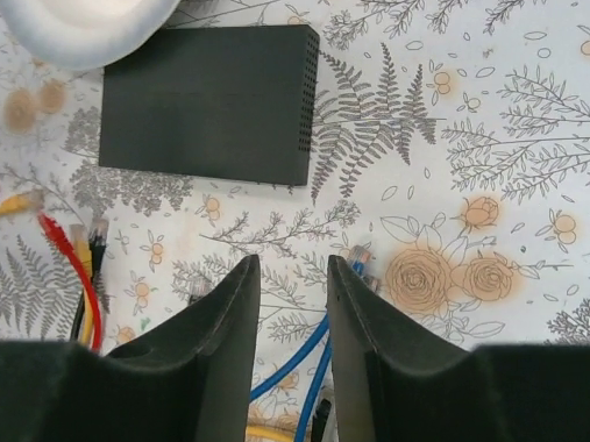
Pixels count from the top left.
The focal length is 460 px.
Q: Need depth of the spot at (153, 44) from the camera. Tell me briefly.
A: Looks like 314 mm.
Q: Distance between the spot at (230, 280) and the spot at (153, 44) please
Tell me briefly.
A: Looks like 251 mm.
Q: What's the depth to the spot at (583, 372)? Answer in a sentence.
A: The depth is 33 mm.
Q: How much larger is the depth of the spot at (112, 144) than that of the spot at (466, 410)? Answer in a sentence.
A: The gap is 294 mm.
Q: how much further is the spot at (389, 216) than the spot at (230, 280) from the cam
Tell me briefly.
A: Estimated 167 mm.
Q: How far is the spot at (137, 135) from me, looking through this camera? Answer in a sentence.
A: The spot at (137, 135) sits about 323 mm away.
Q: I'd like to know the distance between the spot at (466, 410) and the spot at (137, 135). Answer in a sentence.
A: My estimate is 321 mm.
